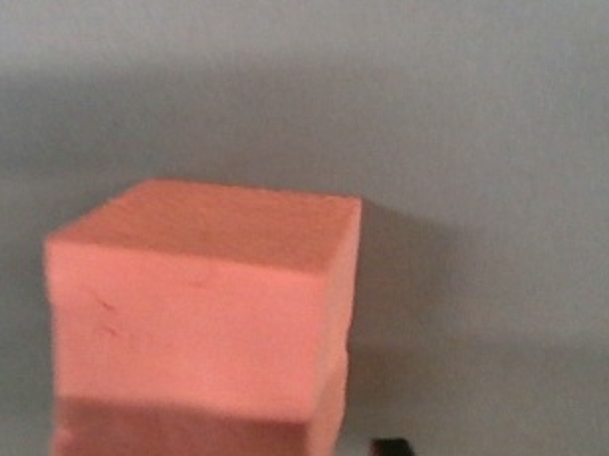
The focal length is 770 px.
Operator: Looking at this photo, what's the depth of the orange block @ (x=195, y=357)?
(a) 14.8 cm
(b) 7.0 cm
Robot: a
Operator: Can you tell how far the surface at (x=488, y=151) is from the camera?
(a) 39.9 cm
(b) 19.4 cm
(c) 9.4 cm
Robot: b
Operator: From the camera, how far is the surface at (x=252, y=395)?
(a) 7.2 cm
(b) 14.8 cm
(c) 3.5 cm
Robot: b
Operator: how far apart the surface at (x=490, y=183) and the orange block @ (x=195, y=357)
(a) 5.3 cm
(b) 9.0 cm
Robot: b
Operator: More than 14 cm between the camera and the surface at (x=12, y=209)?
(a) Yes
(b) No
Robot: a
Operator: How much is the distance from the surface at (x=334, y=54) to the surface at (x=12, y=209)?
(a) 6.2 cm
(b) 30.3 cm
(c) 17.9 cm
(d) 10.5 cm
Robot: d
